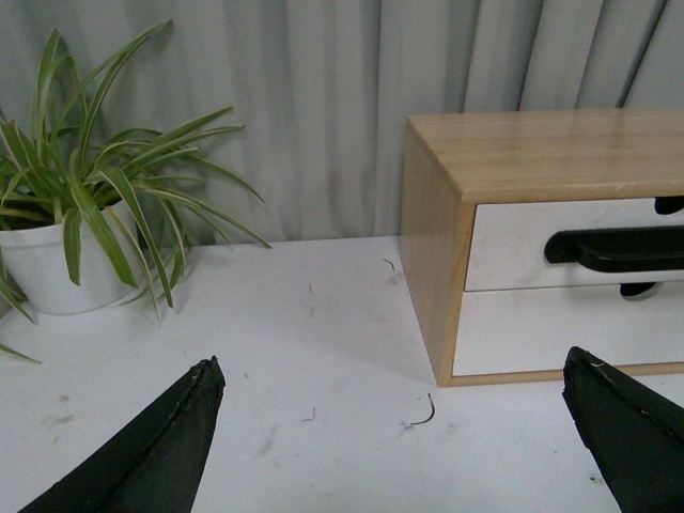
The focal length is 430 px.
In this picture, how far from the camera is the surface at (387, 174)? Around 61.7 cm.
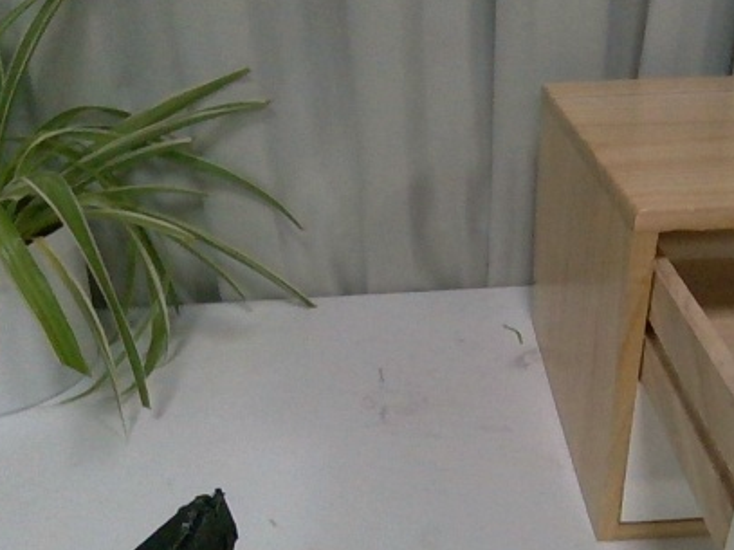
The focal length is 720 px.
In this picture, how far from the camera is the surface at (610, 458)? Around 36.3 cm.
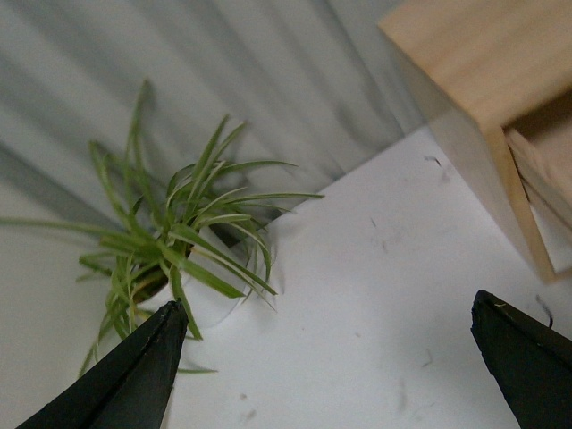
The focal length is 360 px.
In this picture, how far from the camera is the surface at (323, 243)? Around 54.6 cm.
